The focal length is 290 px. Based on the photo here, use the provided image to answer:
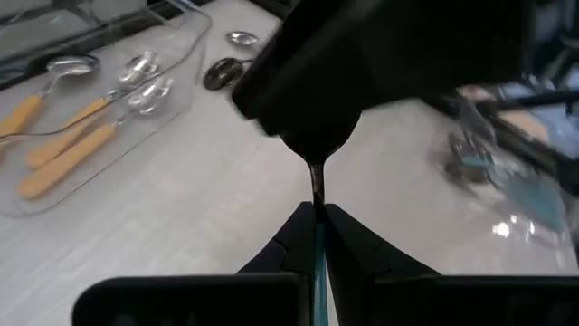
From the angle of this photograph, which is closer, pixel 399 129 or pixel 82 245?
pixel 82 245

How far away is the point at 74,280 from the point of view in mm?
239

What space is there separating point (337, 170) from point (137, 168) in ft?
0.796

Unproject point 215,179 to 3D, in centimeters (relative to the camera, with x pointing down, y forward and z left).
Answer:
(1.6, 33.3, 8.7)

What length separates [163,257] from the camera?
269 millimetres

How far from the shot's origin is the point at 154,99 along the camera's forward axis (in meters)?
0.362

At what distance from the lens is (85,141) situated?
0.304m

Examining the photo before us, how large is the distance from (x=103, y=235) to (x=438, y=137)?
0.504 m

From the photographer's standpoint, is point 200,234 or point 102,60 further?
point 102,60

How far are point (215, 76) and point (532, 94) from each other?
54.1 cm

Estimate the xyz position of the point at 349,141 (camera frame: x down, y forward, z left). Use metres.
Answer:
(-0.035, 0.435, -0.085)

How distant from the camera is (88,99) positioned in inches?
13.45

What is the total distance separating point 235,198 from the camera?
0.326 m

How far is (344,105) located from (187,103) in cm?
33.8

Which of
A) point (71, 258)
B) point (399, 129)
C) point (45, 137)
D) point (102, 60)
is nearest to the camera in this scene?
point (71, 258)

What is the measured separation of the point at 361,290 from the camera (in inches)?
2.45

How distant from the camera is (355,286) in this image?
2.61 inches
